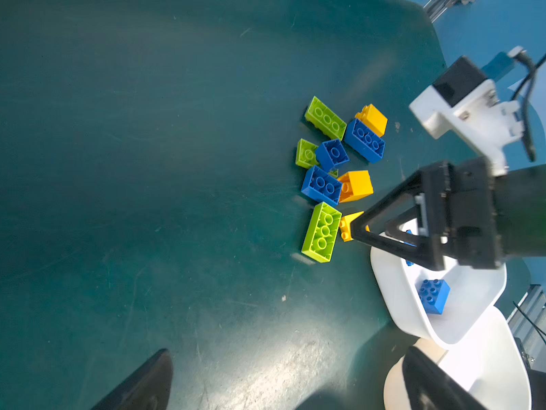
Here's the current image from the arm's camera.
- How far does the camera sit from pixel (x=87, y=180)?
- ~21.3 centimetres.
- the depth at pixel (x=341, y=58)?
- ~39.8 centimetres.
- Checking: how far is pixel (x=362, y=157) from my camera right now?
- ~36.4 centimetres.
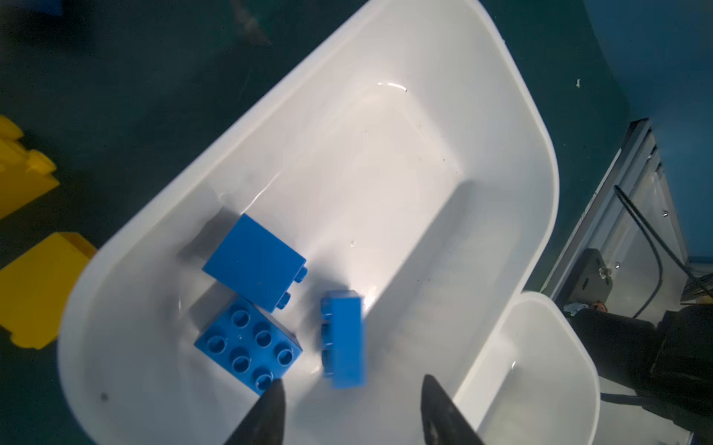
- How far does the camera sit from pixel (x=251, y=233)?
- ~12.2 centimetres.
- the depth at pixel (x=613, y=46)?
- ~29.2 centimetres.
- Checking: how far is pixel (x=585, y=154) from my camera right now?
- ~29.3 centimetres.
